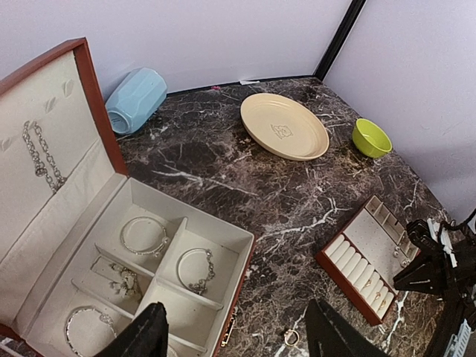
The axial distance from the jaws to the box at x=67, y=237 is 0.117m.
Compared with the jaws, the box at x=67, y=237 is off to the left.
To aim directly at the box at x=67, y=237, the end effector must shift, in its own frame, down.
